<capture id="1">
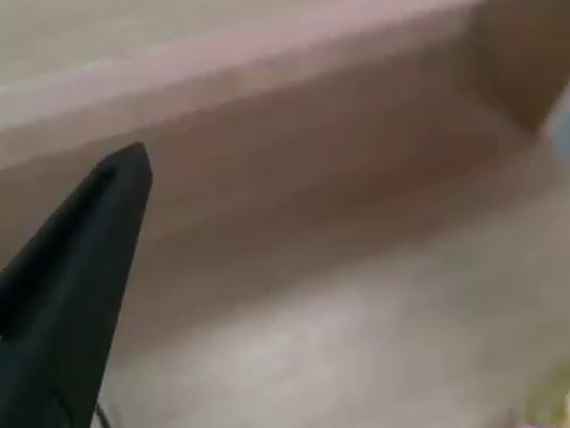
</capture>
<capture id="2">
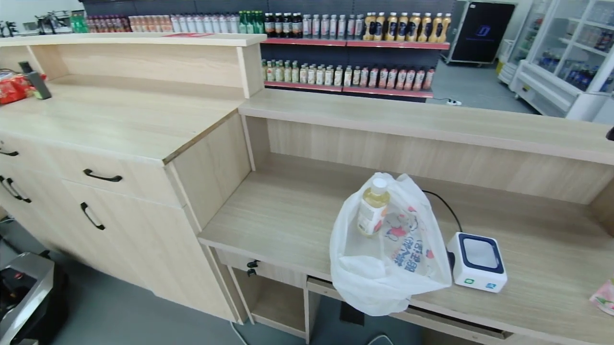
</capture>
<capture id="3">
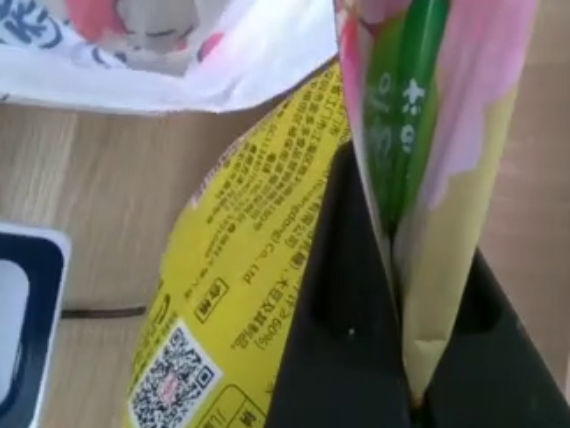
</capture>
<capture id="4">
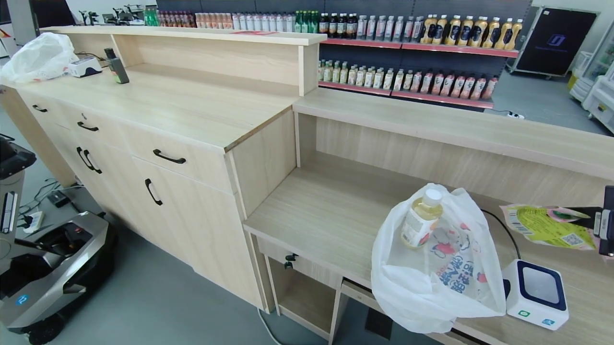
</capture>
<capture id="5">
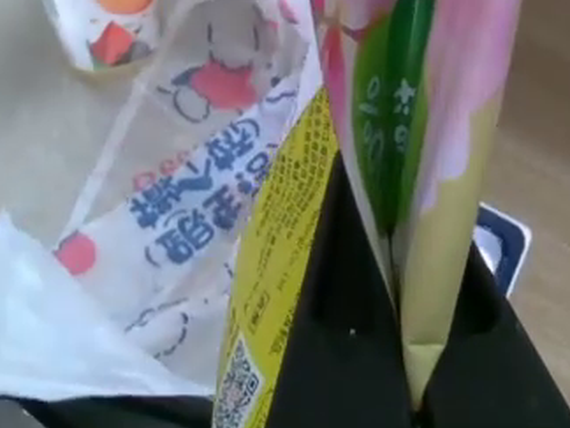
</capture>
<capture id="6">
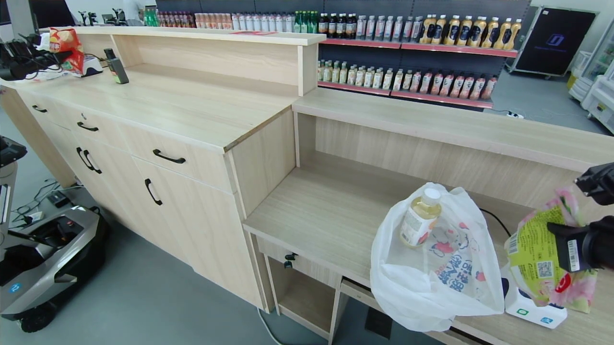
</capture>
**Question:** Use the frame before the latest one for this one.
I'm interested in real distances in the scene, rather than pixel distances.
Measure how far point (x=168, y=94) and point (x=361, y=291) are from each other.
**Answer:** They're about 0.342m apart.

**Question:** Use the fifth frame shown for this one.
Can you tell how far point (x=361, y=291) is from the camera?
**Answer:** It's roughly 0.083m from the lens.

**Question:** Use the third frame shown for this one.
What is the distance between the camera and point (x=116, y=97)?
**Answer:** It's 0.243m away.

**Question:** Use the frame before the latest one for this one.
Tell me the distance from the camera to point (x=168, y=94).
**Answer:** The depth is 0.399m.

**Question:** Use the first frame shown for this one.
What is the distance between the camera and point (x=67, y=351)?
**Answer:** Close to 0.086m.

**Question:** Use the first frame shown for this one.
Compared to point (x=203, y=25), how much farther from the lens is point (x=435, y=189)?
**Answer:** Roughly 0.272m farther from the camera.

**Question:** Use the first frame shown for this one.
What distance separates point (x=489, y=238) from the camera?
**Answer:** Its depth is about 0.511m.

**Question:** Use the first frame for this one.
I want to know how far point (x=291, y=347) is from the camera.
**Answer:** I'd estimate 0.466m.

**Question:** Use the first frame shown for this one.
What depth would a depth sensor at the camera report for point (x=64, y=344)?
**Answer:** Looks like 0.084m.

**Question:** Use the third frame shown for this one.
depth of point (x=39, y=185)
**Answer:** That's 0.320m.

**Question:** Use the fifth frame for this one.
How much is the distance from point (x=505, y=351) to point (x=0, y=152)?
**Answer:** Straight line: 0.361m.

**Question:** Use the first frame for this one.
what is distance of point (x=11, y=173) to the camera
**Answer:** About 0.534m.

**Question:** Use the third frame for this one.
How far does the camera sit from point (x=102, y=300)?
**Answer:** About 0.355m from the camera.

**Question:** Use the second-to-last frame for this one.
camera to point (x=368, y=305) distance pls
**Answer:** Roughly 0.081m from the viewpoint.

